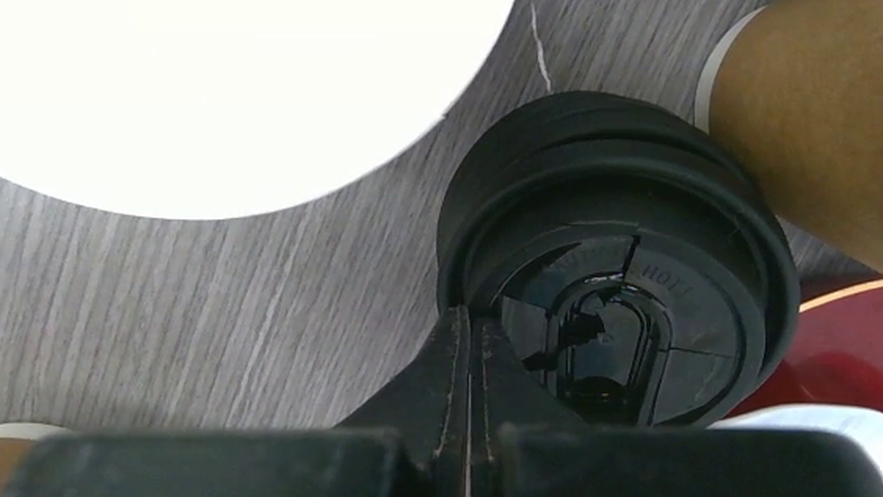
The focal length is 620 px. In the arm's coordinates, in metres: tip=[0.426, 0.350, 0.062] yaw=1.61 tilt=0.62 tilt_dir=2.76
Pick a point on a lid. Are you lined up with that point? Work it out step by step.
Lid: at (620, 273)
Going straight down, the gripper lands at: (432, 273)
Offset right in the image ≈ 0.030 m
Offset up in the image ≈ 0.018 m
Image right, in the arm's axes = (cos(yaw), sin(yaw)) = (cos(1.61), sin(1.61)) = (-0.039, 0.999)
Image up, in the arm's axes = (-sin(yaw), cos(yaw)) = (-0.999, -0.039)
Move = offset right * image right + offset up * image up = 0.030 * (-0.039, 0.999) + 0.018 * (-0.999, -0.039) = (-0.019, 0.029) m
Goal = tip + move = (0.426, 0.350) + (-0.019, 0.029) = (0.407, 0.379) m
Length of the move = sqrt((-0.019)^2 + 0.029^2) = 0.035 m
Lined up (within 0.02 m)? 0.035 >= 0.02, so no
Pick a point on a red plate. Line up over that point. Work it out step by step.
Red plate: at (855, 336)
Going straight down, the gripper lands at: (432, 273)
Offset right in the image ≈ 0.161 m
Offset up in the image ≈ -0.036 m
Image right, in the arm's axes = (cos(yaw), sin(yaw)) = (cos(1.61), sin(1.61)) = (-0.039, 0.999)
Image up, in the arm's axes = (-sin(yaw), cos(yaw)) = (-0.999, -0.039)
Move = offset right * image right + offset up * image up = 0.161 * (-0.039, 0.999) + (-0.036) * (-0.999, -0.039) = (0.030, 0.162) m
Goal = tip + move = (0.426, 0.350) + (0.030, 0.162) = (0.456, 0.512) m
Length of the move = sqrt(0.030^2 + 0.162^2) = 0.165 m
Lined up before the move (within 0.02 m)? 0.165 >= 0.02, so no
